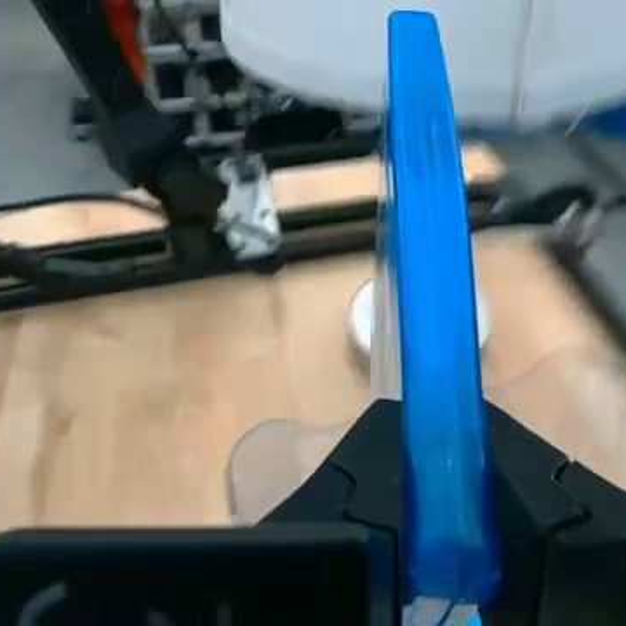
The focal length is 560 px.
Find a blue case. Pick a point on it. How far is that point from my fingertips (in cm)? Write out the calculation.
Where the fingertips would meet: at (426, 412), depth ≈ 10.9 cm
Blue case: at (452, 572), depth ≈ 7.0 cm
Ahead = object depth − fingertip depth = 7.0 − 10.9 = -3.9 cm
Right of the fingertips ≈ 0.0 cm
Down from the fingertips ≈ 1.4 cm
Total distance = √(ahead² + right² + down²) = √((-3.9)² + 0.0² + 1.4²) = 4.1 cm
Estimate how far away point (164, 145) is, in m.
0.474
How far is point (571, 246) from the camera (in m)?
0.609
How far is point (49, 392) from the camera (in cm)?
47.2
